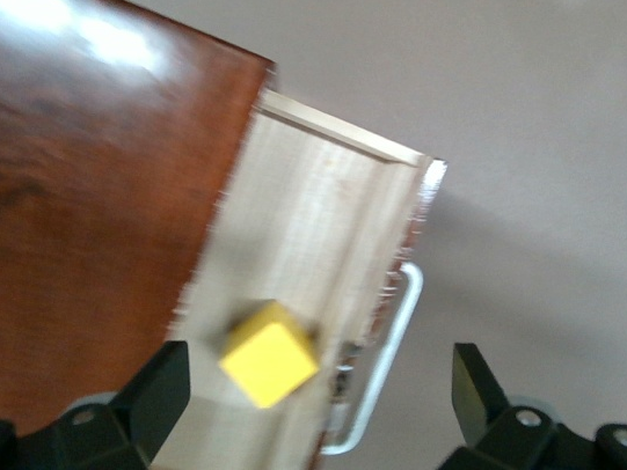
Query: Q: in the tool frame, how should the end effector translate to align with the handle? (in centimeters)
Result: Approximately 3.6 centimeters to the right and 9.1 centimeters down.
Query: sideways offset the yellow block vs gripper
(in centimeters)
Result: Roughly 4.7 centimeters to the left for the yellow block.
Query: Distance from the jaw tips to the yellow block along the approach axis? (in centimeters)
Result: About 15.8 centimeters.
Query: What's the distance from my viewpoint to the handle? (in centimeters)
Result: Roughly 35.9 centimeters.
